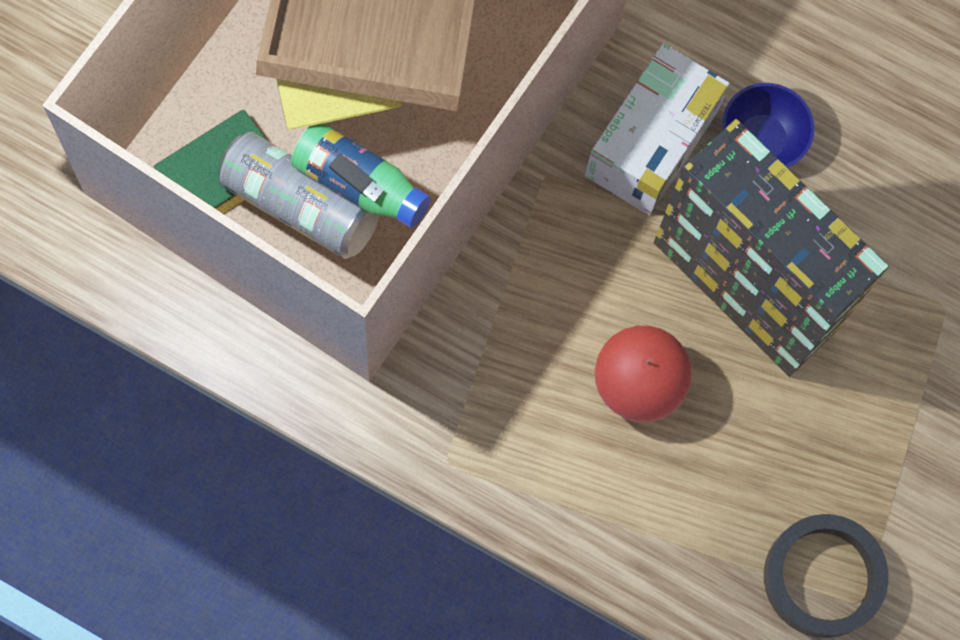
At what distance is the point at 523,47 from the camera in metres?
1.869

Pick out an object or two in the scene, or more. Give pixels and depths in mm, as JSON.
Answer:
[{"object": "box", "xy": [656, 129], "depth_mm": 1781}]

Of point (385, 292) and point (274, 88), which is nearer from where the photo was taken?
point (385, 292)

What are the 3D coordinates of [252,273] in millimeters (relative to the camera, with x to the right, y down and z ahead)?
(-183, -37, 1686)

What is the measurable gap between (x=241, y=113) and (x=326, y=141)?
14.0 centimetres

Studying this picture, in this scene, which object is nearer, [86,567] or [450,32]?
[450,32]

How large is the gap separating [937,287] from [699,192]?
0.302 m

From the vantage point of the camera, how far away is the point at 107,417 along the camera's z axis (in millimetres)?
2384

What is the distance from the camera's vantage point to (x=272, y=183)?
173.4 cm

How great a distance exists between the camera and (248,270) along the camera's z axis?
168.5cm

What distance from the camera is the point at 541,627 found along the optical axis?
2.341 metres

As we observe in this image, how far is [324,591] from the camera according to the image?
7.687ft

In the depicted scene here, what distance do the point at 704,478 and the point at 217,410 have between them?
2.578 ft

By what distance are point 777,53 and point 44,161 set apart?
658 mm

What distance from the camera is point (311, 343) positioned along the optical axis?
179.4 centimetres

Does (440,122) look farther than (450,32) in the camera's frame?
Yes

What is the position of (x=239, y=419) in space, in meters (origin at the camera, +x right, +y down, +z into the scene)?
(-0.275, 0.114, 2.389)

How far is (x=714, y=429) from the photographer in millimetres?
1789
